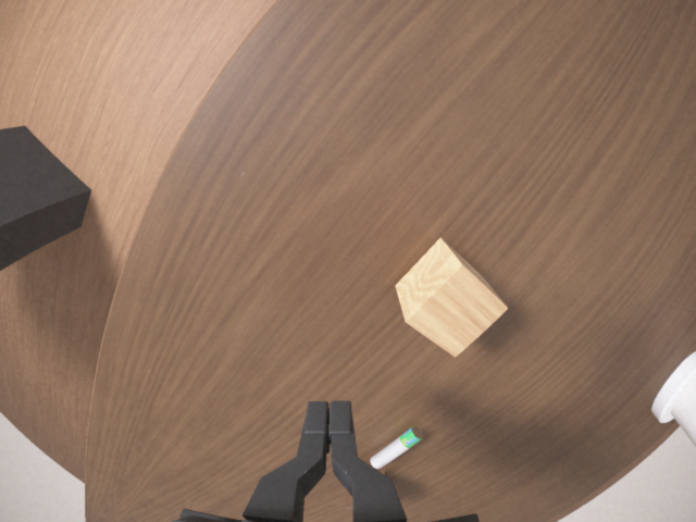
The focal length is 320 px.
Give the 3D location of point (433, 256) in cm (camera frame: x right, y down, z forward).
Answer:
(3.6, -0.2, 12.9)

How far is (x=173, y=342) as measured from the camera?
0.158 m

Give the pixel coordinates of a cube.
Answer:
(448, 299)

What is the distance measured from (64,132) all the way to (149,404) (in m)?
1.352

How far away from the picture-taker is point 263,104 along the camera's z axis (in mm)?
112

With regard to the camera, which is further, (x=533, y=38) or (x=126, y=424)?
(x=126, y=424)

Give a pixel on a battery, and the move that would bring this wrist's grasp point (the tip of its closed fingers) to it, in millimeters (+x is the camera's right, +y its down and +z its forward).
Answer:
[397, 447], offset (39, 63, 67)

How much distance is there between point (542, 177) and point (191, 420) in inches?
10.16

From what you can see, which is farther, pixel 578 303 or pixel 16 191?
pixel 16 191

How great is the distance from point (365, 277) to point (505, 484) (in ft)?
0.894

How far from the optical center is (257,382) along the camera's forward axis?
168mm

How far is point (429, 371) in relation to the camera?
0.536 feet

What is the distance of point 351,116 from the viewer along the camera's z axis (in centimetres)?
11.5

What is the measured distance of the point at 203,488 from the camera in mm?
233

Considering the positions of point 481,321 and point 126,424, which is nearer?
point 481,321

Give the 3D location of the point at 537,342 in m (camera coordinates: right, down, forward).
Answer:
(0.111, 0.047, 0.157)

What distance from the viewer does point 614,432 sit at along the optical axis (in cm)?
21.2

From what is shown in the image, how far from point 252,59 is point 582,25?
154mm

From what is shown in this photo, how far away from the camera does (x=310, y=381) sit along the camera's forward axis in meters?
0.166
